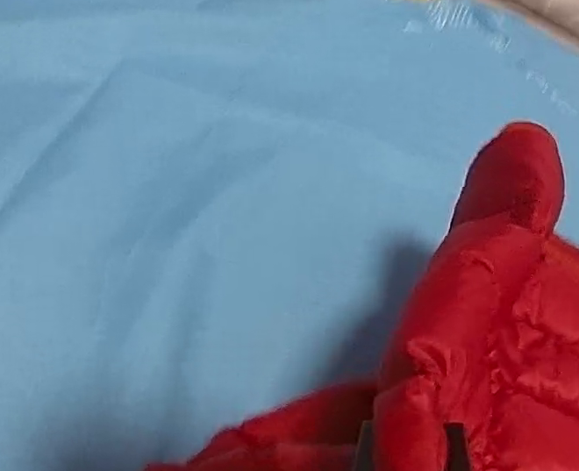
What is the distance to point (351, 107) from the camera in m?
0.319

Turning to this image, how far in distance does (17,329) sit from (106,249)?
52 mm

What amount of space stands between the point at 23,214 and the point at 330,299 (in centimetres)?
14.6

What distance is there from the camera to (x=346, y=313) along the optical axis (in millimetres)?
233

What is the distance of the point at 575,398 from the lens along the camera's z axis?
0.553 ft

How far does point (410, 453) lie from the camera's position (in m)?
0.090

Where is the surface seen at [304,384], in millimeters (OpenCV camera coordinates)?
(5, 58, 207)

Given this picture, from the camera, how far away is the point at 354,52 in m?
0.361

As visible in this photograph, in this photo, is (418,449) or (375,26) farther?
(375,26)

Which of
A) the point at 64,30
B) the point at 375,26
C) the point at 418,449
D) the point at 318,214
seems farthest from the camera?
the point at 375,26

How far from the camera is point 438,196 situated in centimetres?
29.2

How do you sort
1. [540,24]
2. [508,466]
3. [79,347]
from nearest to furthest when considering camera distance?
1. [508,466]
2. [79,347]
3. [540,24]

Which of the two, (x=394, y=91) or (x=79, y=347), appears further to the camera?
(x=394, y=91)

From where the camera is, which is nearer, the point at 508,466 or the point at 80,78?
the point at 508,466

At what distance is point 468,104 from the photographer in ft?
1.179

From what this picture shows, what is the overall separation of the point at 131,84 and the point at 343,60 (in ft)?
0.465

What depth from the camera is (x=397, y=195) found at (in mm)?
284

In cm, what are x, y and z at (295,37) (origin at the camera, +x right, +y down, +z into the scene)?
(-0.1, -13.5, 35.2)

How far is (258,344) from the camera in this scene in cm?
21.4

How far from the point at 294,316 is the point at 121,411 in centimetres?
8.3

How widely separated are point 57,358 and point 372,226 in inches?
6.29

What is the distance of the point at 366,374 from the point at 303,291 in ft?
0.149

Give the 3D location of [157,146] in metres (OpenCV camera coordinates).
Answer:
(-0.067, -0.045, 0.264)
